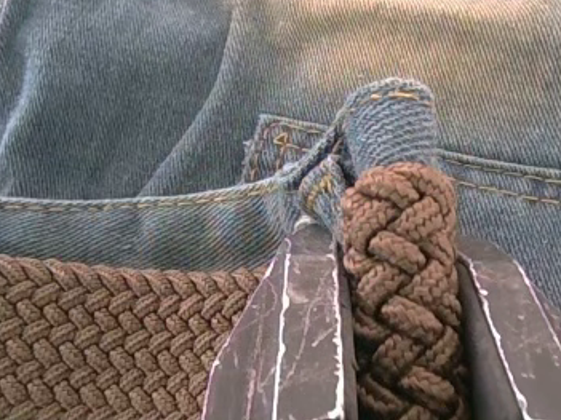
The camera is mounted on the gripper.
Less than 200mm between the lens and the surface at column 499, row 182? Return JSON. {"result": true}
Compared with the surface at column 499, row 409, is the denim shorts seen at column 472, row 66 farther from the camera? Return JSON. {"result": true}
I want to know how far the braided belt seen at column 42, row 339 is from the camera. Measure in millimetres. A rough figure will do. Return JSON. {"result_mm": 111}
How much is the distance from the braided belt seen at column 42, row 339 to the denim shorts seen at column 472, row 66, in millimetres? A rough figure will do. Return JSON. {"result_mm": 113}
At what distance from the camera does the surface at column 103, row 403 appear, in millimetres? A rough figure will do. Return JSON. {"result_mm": 107}
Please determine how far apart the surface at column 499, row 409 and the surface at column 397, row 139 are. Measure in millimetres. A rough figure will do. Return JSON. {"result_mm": 41}
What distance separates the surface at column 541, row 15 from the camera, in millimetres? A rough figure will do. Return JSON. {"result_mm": 151}
